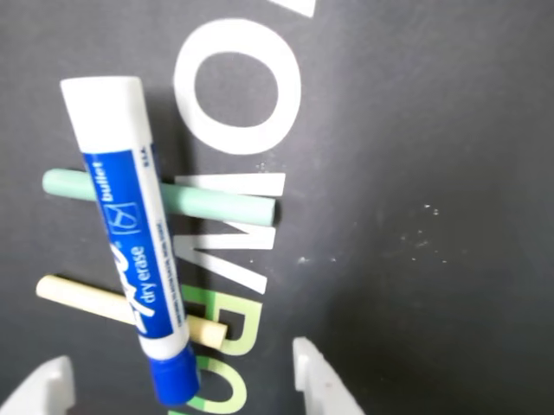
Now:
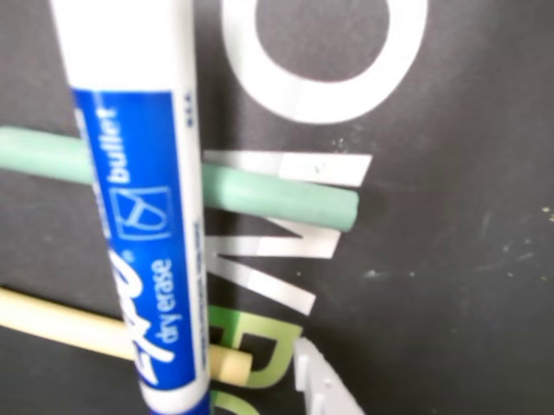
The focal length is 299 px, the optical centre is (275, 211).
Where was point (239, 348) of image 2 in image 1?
[218, 321]
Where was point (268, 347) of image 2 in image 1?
[240, 320]
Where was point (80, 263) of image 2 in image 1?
[104, 257]
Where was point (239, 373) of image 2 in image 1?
[216, 337]
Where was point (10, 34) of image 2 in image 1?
[53, 112]
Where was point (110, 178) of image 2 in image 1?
[103, 199]
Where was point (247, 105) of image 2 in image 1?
[198, 145]
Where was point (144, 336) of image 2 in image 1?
[134, 298]
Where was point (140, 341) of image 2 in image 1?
[132, 301]
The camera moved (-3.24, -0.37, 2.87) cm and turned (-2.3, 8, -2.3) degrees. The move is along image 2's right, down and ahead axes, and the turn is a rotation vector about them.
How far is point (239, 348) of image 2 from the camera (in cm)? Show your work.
Match in image 1: (218, 321)
Lens distortion: small
Without the rotation = (218, 321) rotated by (2.3, -8, 2.3) degrees = (170, 308)
Disparity in x = 170 - 239 = -69 px
Pixels from centre = 170 - 275 = -105 px
Depth = (focal length * move right - pixels from centre * move ahead) / disparity = (299 * (-3.24) - (-105) * 2.87) / (-69) = (-968.76 - (-301.35)) / (-69) = -667.41 / (-69) = 9.7 cm
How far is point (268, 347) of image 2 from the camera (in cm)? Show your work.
Match in image 1: (240, 320)
Lens distortion: small
Without the rotation = (240, 320) rotated by (2.3, -8, 2.3) degrees = (193, 307)
Disparity in x = 193 - 268 = -75 px
Pixels from centre = 193 - 275 = -82 px
Depth = (focal length * move right - pixels from centre * move ahead) / disparity = (299 * (-3.24) - (-82) * 2.87) / (-75) = (-968.76 - (-235.34)) / (-75) = -733.42 / (-75) = 9.8 cm
